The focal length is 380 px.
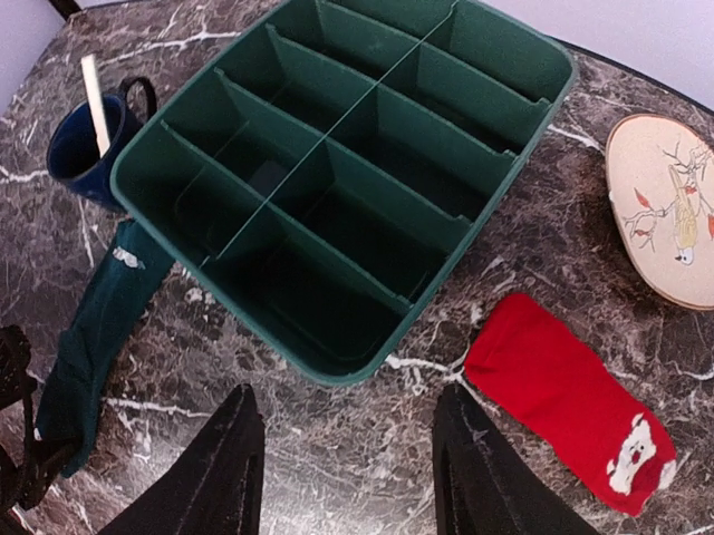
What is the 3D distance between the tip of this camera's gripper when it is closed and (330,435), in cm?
20.4

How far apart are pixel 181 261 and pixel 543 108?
265 millimetres

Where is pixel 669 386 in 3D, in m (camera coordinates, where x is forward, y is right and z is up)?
(0.241, 0.284, -0.103)

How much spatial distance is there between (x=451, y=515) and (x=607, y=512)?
0.963 feet

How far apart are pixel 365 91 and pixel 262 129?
0.317ft

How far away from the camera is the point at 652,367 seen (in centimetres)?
24.7

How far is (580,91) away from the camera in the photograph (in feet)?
1.044

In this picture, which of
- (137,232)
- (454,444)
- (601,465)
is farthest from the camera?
(137,232)

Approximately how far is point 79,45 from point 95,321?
1.471 ft

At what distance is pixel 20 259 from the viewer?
33.0cm

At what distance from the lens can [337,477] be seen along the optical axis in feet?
0.833

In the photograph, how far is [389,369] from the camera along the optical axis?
0.890ft

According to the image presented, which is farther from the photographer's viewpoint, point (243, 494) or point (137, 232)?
point (137, 232)

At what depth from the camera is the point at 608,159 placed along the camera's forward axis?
0.269 m

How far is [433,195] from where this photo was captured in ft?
0.978

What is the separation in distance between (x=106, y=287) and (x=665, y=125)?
56.5 centimetres

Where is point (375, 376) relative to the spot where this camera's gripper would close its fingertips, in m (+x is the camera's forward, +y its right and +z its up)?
(0.190, 0.020, -0.049)

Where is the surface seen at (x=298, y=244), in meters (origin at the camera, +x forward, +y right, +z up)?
(0.296, -0.037, 0.019)

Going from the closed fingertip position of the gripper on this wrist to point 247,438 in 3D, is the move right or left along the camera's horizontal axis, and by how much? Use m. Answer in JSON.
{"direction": "left", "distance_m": 0.020}

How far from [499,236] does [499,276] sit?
0.033m

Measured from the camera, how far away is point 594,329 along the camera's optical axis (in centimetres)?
26.2

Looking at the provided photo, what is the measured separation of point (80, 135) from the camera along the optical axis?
28.2cm

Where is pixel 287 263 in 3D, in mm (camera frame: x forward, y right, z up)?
(295, -46, 4)

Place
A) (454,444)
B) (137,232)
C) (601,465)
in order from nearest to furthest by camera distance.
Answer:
(454,444) < (601,465) < (137,232)

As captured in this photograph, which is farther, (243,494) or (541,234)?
(541,234)

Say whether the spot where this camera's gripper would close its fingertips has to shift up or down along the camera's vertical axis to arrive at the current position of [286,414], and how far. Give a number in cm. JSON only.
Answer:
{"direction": "down", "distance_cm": 7.9}

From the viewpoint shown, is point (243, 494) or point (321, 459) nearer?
point (243, 494)
